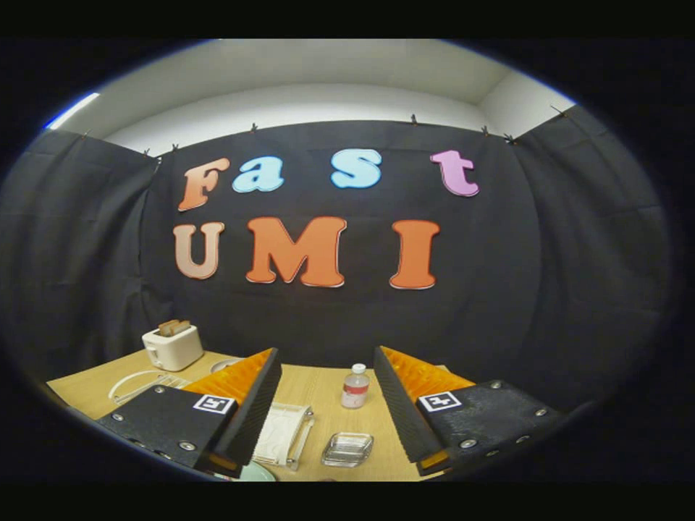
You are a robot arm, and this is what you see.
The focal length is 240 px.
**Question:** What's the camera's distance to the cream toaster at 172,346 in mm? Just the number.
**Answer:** 540

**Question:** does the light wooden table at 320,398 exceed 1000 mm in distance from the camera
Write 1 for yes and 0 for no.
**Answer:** 0

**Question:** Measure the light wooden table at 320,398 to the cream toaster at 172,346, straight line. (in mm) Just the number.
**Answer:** 491

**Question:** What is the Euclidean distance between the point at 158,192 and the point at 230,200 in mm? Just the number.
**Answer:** 443

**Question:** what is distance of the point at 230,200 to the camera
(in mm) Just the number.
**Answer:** 785

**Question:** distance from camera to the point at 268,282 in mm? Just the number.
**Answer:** 776

